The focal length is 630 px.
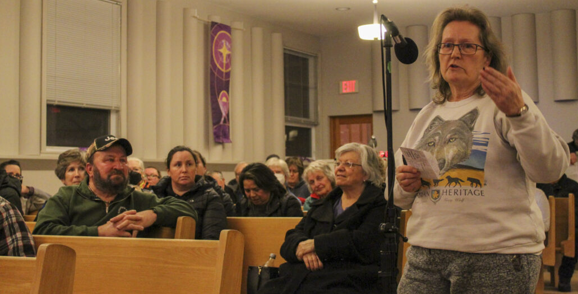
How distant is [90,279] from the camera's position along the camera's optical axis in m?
1.97

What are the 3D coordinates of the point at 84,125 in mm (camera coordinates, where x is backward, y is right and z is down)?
(-7955, -2593, -278)

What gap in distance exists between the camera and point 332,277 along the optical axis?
2947 mm

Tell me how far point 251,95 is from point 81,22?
3.34m

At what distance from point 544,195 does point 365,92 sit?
6.37 meters

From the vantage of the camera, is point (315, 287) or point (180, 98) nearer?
point (315, 287)

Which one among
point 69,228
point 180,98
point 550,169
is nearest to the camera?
point 550,169

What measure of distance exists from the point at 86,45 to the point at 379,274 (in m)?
6.86

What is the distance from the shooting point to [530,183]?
1568 mm

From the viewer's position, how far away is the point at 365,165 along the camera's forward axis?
3.34 metres

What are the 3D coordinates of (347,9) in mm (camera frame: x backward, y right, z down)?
(-10218, 959, -2246)

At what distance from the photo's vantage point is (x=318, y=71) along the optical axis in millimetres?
12075

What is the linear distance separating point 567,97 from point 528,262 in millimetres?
9286

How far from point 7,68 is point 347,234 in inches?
211

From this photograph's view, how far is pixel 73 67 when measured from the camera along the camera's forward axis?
763cm

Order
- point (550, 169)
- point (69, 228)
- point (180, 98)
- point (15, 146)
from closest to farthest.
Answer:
1. point (550, 169)
2. point (69, 228)
3. point (15, 146)
4. point (180, 98)

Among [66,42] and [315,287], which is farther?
[66,42]

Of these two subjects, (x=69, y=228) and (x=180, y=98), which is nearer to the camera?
(x=69, y=228)

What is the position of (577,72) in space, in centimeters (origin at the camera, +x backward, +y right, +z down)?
(-1005, 462, -119)

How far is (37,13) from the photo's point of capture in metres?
7.21

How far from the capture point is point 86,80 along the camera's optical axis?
779 cm

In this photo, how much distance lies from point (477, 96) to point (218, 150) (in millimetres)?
8107

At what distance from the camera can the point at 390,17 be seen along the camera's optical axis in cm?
1057
